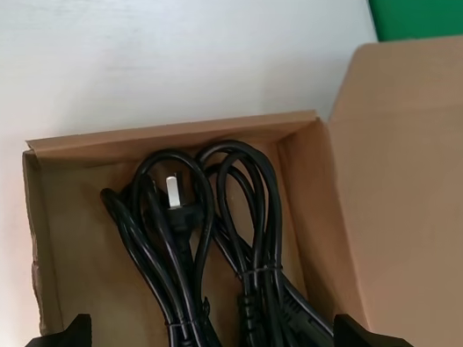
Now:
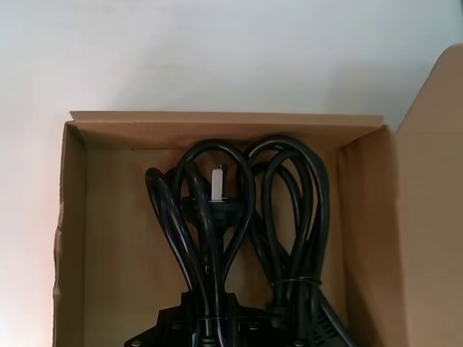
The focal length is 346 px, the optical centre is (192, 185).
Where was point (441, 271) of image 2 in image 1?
[374, 246]
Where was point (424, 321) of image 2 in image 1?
[365, 289]
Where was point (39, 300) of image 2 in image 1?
[5, 320]
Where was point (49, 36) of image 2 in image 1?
out of view
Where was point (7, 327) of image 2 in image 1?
out of view
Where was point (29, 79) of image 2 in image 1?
out of view
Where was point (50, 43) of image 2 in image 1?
out of view
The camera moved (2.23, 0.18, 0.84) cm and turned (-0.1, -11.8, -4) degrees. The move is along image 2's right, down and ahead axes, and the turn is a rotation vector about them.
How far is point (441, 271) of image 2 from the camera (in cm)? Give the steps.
Same point in image 1: (374, 246)
Lens distortion: small
With the camera's turn undone = (374, 246) rotated by (0.1, 11.8, 4) degrees = (472, 271)
Disparity in x = 472 - 441 = 31 px
Pixels from centre = 472 - 192 = 280 px
Depth = (focal length * move right - pixels from centre * move ahead) / disparity = (346 * 2.23 - 280 * 0.84) / 31 = (771.58 - 235.2) / 31 = 536.38 / 31 = 17.3 cm
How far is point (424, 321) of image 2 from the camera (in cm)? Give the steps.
Same point in image 1: (365, 289)
Lens distortion: small
With the camera's turn undone = (365, 289) rotated by (0.1, 11.8, 4) degrees = (456, 319)
Disparity in x = 456 - 424 = 32 px
Pixels from centre = 456 - 192 = 264 px
Depth = (focal length * move right - pixels from centre * move ahead) / disparity = (346 * 2.23 - 264 * 0.84) / 32 = (771.58 - 221.76) / 32 = 549.82 / 32 = 17.2 cm
